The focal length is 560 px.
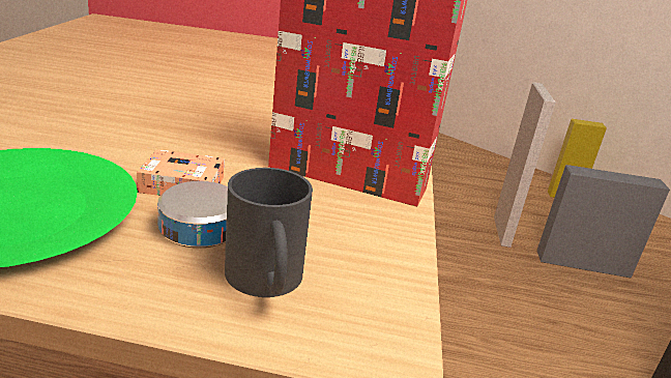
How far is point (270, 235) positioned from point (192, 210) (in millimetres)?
116

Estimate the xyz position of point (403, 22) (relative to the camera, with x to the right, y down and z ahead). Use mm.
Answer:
(71, -176, 593)

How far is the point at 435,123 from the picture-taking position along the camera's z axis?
62.9 cm

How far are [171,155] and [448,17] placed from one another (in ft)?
1.146

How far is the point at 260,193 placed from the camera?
20.39 inches

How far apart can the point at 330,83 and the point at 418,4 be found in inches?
5.19

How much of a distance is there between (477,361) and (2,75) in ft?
4.926

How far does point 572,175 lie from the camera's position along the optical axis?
2144 mm

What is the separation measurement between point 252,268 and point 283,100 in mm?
268

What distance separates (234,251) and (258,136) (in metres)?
0.361

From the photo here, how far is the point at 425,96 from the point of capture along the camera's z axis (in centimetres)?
61.7

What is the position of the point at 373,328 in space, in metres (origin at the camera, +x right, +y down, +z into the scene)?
(0.031, 0.117, 0.471)

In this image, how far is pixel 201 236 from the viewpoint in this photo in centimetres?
53.1

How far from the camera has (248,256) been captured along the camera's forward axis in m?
0.471

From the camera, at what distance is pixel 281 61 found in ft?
2.157

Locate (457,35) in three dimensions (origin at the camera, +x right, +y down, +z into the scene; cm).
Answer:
(13.0, -16.5, 61.0)

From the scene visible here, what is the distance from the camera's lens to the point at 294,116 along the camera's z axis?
0.681 meters

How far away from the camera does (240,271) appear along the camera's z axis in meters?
0.481
